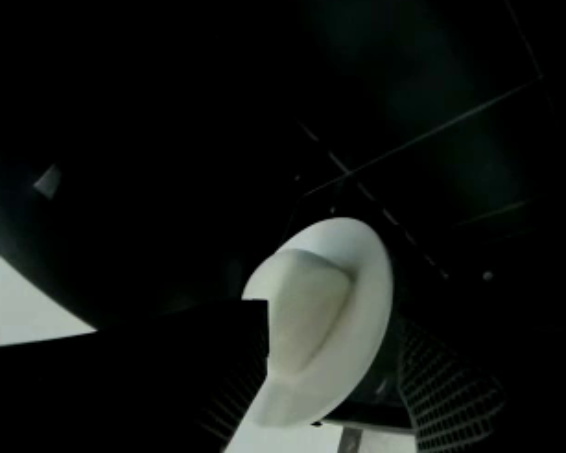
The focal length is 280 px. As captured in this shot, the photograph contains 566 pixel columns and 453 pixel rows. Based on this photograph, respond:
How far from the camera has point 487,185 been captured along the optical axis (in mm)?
317

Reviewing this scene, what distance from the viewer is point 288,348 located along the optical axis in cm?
15.2

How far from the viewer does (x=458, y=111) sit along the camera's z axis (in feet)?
0.841

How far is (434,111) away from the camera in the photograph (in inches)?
10.52

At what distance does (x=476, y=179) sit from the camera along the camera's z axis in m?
0.317

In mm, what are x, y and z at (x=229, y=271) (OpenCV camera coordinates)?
(-50, 42, 263)

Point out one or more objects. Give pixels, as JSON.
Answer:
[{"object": "wire shelf", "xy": [474, 393]}]

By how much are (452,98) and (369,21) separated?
0.126 m

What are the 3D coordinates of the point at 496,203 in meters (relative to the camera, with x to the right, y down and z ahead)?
(0.309, -0.023, 0.333)

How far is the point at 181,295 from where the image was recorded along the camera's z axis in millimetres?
232

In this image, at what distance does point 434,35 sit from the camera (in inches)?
8.14

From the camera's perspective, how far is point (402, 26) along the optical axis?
0.213m
